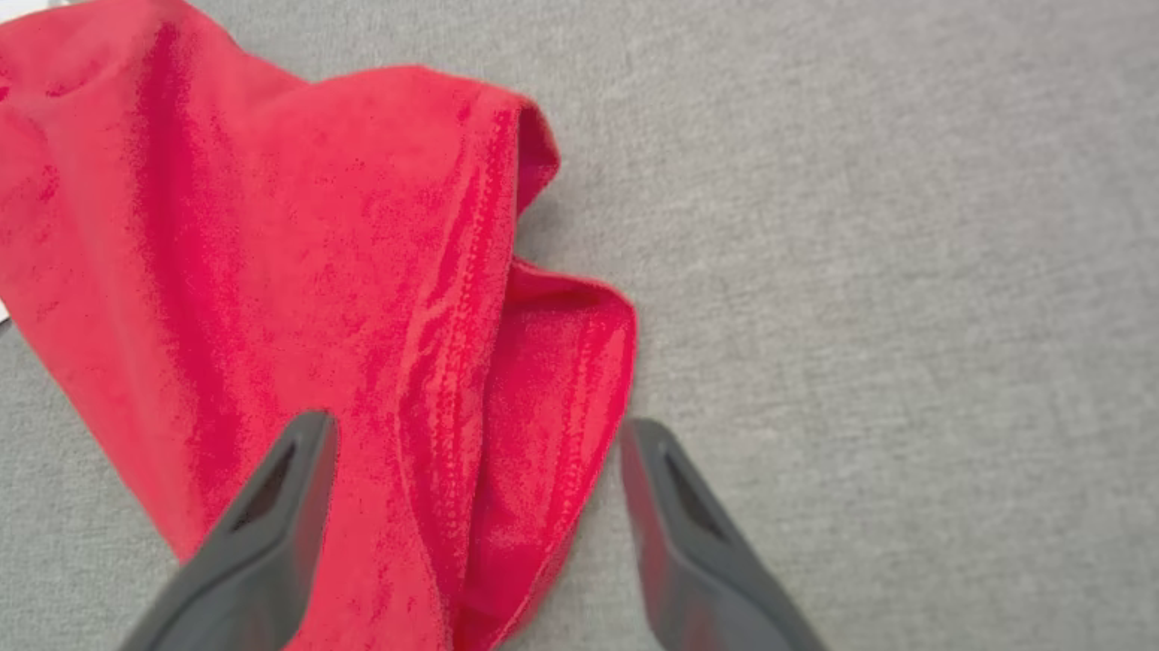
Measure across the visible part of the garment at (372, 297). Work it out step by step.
True size ~ 15.2 cm
Opposite edges: (139, 499), (552, 143)
Apparent size = sqrt((552 - 139)**2 + (499 - 143)**2) = 545 px
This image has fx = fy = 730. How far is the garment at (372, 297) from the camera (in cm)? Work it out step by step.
Depth = focal length * true size / apparent size = 730 * 15.2 / 545 = 20.4 cm
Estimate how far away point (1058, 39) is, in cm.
18.7
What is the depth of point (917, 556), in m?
0.153
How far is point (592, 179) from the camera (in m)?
0.215
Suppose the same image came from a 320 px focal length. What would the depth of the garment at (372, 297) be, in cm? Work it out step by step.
Depth = focal length * true size / apparent size = 320 * 15.2 / 545 = 8.9 cm
